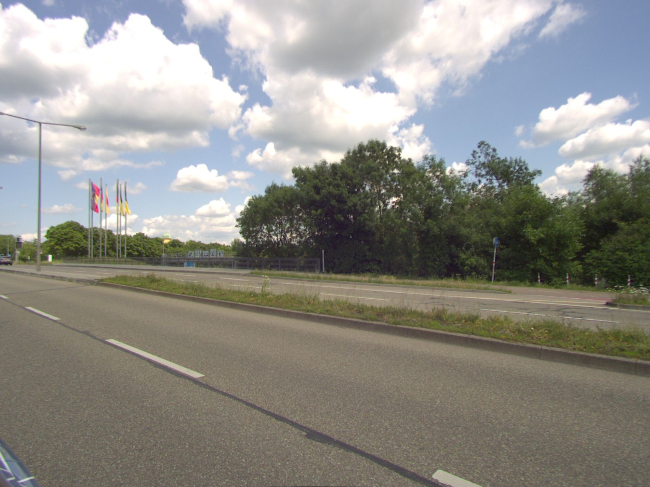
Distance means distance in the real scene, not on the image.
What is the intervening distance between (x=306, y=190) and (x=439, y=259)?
445 inches

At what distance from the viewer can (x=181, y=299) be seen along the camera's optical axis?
11.7 meters

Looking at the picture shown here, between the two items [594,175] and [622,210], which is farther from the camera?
[594,175]

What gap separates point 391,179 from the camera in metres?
28.7

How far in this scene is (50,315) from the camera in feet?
29.8

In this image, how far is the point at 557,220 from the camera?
24589 millimetres

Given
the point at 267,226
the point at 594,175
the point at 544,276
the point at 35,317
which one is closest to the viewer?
the point at 35,317

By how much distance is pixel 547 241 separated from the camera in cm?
2515

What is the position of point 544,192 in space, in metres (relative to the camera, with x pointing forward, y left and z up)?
(25.83, -13.80, 3.12)

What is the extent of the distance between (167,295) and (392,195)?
18.5m

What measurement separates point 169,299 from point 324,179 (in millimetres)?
19023

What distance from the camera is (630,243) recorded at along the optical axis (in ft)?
80.9

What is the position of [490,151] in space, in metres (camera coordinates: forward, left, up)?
(42.54, -17.22, 9.25)

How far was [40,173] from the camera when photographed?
27452 mm

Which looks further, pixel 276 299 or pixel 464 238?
pixel 464 238

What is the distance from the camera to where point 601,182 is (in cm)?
3031

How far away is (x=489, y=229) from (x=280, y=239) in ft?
59.1

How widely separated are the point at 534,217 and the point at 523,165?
52.0 feet

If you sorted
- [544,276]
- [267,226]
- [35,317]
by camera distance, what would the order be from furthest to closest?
[267,226], [544,276], [35,317]

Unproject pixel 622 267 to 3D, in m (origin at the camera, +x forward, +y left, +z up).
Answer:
(24.64, -17.77, -1.39)

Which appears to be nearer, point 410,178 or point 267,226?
point 410,178

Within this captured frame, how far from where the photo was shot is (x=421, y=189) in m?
25.4

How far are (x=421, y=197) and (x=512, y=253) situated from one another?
680 cm
